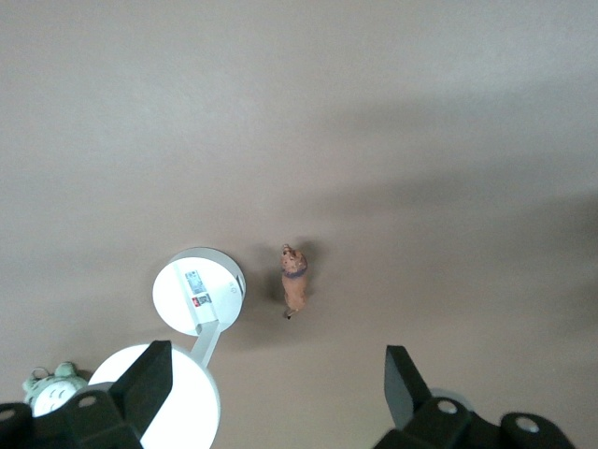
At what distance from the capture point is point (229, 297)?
481mm

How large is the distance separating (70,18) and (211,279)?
0.343 m

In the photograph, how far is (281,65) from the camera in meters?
0.425

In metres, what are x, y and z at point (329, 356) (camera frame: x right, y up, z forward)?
(0.042, -0.195, 0.549)

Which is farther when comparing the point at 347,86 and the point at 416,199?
the point at 416,199

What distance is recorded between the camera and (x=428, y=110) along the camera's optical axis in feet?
1.450

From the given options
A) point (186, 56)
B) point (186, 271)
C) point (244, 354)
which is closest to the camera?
point (186, 56)

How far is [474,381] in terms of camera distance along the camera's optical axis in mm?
565

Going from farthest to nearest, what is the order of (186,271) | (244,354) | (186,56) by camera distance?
1. (244,354)
2. (186,271)
3. (186,56)

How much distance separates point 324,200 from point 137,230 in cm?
25.3

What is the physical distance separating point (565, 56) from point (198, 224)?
19.49 inches

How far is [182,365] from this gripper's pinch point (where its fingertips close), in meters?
0.175

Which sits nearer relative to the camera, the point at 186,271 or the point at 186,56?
the point at 186,56

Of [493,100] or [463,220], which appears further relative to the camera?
[463,220]

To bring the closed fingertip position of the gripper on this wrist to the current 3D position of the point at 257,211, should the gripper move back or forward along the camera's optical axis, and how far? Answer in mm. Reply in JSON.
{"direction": "forward", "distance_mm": 315}

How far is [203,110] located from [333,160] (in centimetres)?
17.1

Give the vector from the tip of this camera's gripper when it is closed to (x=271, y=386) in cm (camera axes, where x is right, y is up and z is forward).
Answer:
(-3.7, -18.6, 40.1)

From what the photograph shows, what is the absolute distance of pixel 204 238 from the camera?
0.490m

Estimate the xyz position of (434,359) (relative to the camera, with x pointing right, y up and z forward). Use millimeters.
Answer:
(202, -201, 552)

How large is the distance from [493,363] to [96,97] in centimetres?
66.7

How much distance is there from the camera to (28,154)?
452 mm

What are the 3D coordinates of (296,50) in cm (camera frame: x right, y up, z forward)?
(-0.6, 20.7, 42.0)

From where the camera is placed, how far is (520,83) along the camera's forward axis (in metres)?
0.433

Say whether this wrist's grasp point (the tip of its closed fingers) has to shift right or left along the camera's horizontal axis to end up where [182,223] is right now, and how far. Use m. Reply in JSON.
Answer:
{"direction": "left", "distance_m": 0.149}

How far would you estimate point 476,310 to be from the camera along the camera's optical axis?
52.7cm

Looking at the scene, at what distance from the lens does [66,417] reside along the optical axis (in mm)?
100

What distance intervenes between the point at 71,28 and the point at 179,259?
0.965 feet
